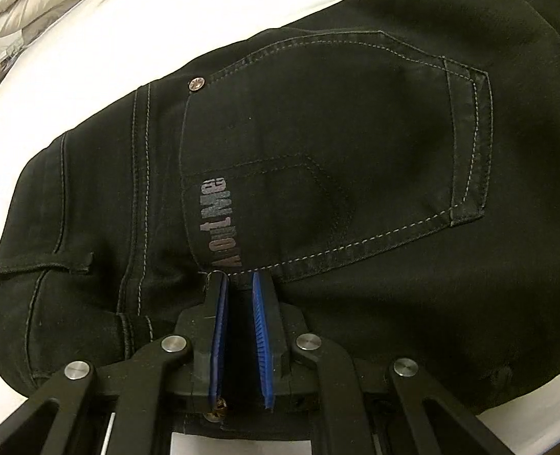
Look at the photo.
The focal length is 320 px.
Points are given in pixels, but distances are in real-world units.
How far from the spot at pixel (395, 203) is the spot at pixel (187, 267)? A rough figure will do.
Roughly 9 cm
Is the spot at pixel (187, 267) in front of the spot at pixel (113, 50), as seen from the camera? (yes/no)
Yes
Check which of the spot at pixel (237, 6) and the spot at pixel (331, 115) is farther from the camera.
The spot at pixel (237, 6)
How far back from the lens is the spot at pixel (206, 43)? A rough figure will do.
Roughly 36 cm
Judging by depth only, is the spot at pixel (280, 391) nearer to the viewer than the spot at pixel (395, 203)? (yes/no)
Yes
